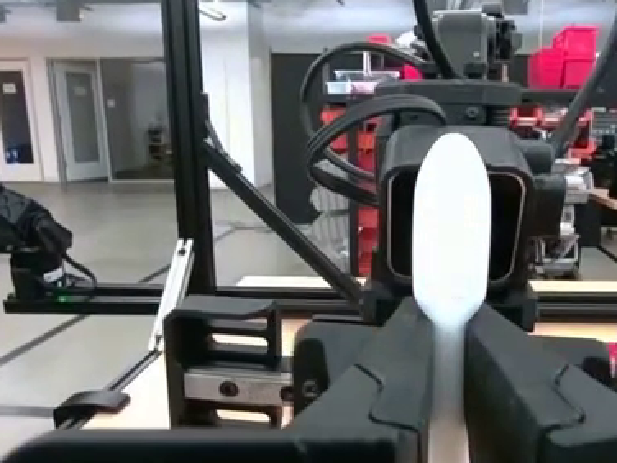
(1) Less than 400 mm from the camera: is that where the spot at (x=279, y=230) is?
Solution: no
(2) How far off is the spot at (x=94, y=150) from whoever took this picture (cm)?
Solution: 535.3 cm, roughly.
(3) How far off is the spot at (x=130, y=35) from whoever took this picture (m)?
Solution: Depth: 5.149 m.
